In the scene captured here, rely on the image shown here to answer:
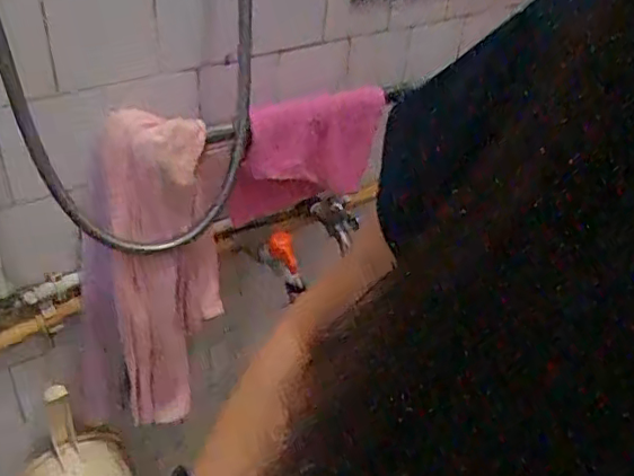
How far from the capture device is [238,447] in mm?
439

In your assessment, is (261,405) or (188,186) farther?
(188,186)

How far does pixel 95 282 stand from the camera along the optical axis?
2.432ft

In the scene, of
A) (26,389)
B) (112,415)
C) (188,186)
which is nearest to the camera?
(188,186)

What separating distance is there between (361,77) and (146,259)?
34.1cm

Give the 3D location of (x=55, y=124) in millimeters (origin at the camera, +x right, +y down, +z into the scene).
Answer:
(-278, -121, 678)

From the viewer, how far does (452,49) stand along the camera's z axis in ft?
2.84

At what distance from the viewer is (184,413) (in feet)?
2.82

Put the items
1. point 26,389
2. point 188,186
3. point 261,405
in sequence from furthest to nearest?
point 26,389 > point 188,186 > point 261,405

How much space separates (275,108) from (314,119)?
0.05 meters

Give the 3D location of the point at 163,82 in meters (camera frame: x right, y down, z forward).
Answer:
(-0.171, -0.172, 0.706)

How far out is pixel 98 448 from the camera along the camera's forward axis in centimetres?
86.0

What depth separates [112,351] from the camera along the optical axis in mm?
799

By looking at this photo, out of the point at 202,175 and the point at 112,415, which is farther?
the point at 112,415

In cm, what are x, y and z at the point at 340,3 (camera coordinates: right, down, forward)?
(2.6, -26.5, 72.0)

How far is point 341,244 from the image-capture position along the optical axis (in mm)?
801

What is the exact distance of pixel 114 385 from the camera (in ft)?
2.72

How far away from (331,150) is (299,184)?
5.5 cm

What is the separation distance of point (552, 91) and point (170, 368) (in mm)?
561

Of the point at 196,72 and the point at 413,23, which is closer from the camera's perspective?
the point at 196,72

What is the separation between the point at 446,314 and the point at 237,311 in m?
0.43

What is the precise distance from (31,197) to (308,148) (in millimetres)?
309

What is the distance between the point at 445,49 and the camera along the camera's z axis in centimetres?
85.9
